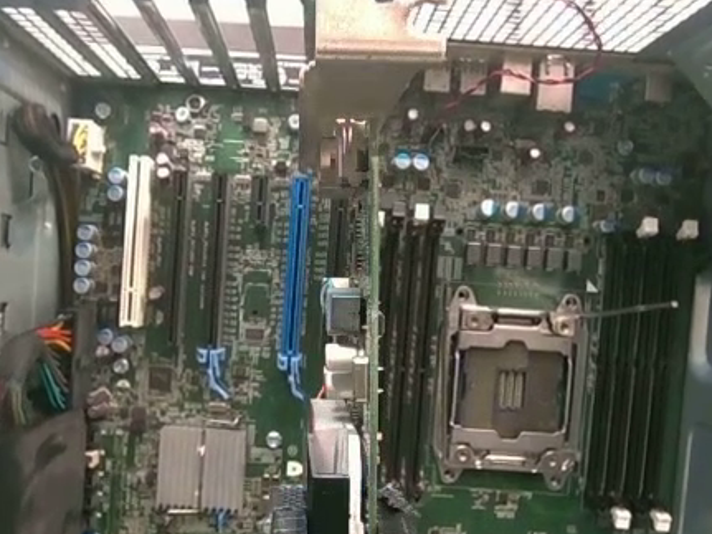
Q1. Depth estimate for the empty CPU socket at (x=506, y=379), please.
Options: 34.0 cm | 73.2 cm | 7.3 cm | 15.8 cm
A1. 34.0 cm

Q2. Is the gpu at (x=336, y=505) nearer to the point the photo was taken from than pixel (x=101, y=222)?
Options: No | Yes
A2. Yes

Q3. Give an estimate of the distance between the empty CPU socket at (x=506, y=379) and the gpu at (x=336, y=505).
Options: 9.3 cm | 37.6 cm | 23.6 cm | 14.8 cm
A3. 23.6 cm

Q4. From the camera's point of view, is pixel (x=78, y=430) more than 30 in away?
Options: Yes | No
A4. No

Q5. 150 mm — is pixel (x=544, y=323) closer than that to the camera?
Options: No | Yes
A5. No

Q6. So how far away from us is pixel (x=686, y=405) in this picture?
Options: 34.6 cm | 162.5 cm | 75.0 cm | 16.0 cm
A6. 34.6 cm

